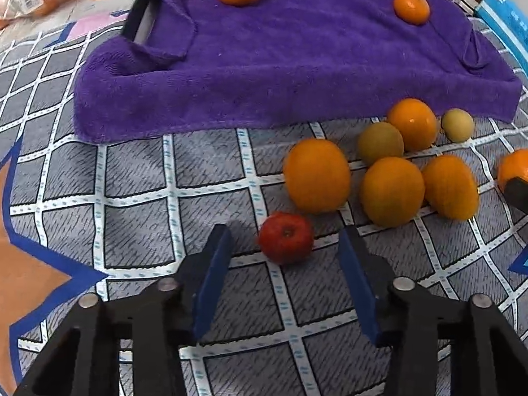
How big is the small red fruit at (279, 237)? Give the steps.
Actual span ≈ 2.4 cm
Edges: (258, 234), (313, 244)
Apparent span = √((313 - 258)² + (244 - 234)²) = 56 px
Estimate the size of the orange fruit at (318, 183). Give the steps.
Actual span ≈ 3.5 cm
Edges: (312, 138), (322, 213)
Apparent span = √((322 - 312)² + (213 - 138)²) = 76 px
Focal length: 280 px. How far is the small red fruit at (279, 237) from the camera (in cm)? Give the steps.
Depth = focal length × actual span / apparent span = 280 × 2.4 / 56 = 12.0 cm
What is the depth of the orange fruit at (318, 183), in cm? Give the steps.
Depth = focal length × actual span / apparent span = 280 × 3.5 / 76 = 12.9 cm
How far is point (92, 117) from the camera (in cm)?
12.2
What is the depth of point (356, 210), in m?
0.14
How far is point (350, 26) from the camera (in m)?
0.22
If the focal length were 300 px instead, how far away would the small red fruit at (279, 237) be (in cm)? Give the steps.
Depth = focal length × actual span / apparent span = 300 × 2.4 / 56 = 12.9 cm
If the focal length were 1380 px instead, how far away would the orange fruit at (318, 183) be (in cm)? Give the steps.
Depth = focal length × actual span / apparent span = 1380 × 3.5 / 76 = 63.6 cm
